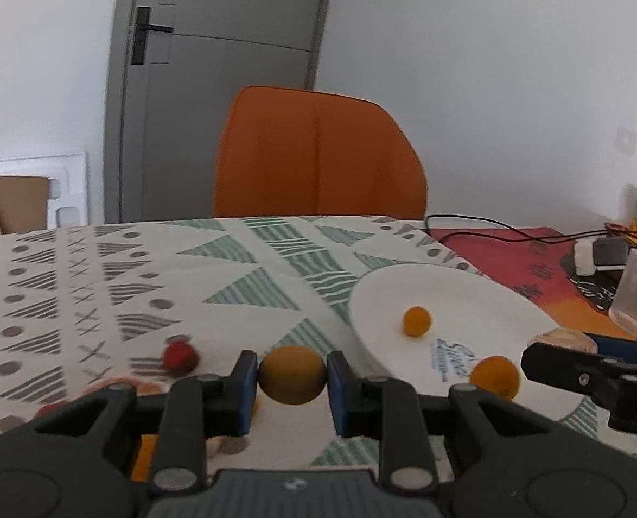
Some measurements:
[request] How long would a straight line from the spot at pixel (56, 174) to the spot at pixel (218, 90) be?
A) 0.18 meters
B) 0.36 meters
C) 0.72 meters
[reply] C) 0.72 meters
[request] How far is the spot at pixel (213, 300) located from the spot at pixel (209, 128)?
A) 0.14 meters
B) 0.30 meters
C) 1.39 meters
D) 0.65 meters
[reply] C) 1.39 meters
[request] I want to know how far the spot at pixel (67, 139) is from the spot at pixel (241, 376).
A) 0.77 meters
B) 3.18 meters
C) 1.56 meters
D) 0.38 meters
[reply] C) 1.56 meters
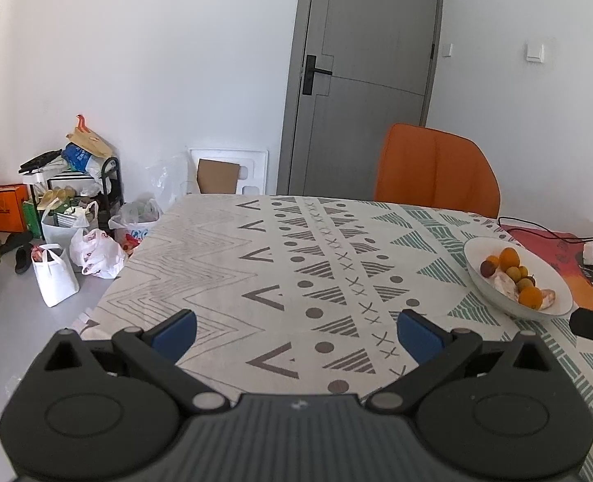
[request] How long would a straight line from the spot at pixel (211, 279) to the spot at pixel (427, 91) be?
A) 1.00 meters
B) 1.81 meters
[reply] B) 1.81 meters
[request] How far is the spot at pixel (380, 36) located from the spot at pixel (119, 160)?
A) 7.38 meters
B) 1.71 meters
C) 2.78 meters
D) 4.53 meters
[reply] B) 1.71 meters
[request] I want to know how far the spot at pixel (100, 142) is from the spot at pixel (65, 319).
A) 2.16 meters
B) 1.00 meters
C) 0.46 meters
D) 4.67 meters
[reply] B) 1.00 meters
